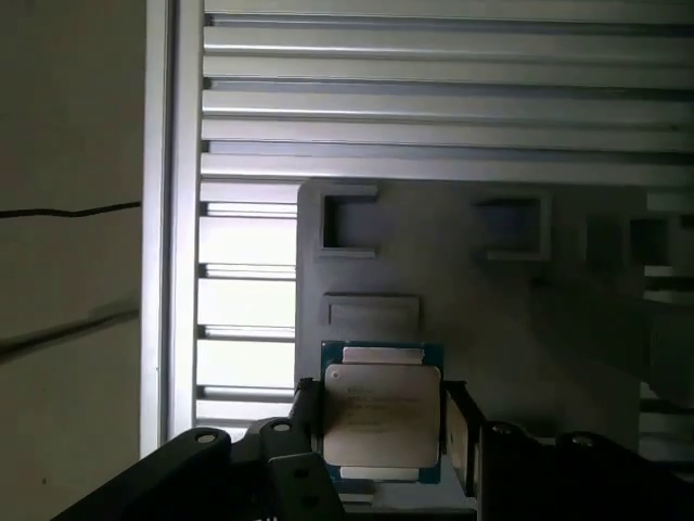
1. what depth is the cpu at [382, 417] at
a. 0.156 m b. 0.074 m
a
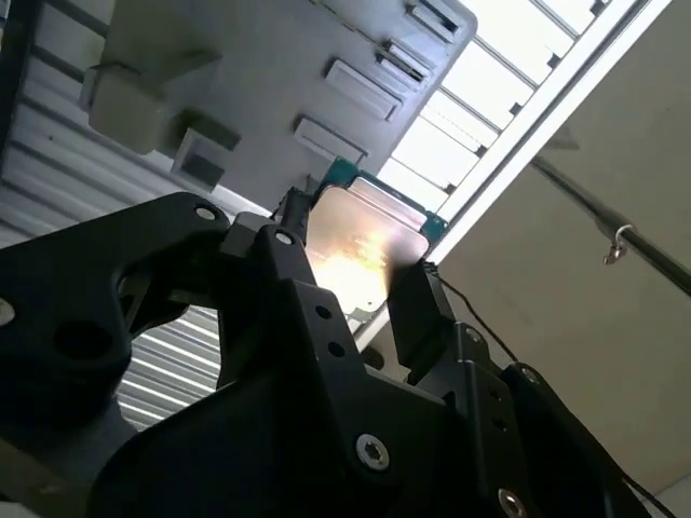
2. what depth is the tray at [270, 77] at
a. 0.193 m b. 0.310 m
b
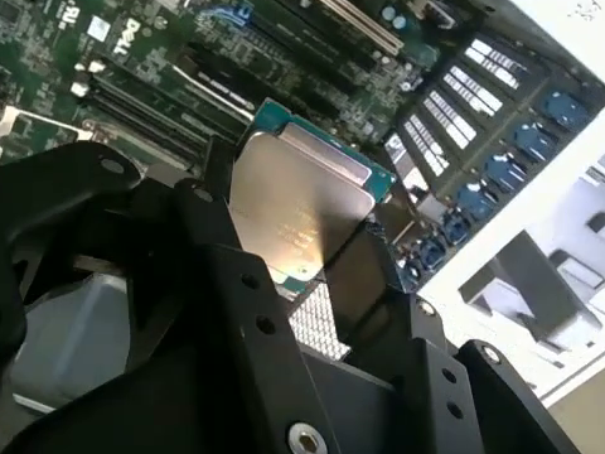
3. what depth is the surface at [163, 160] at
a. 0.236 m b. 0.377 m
b
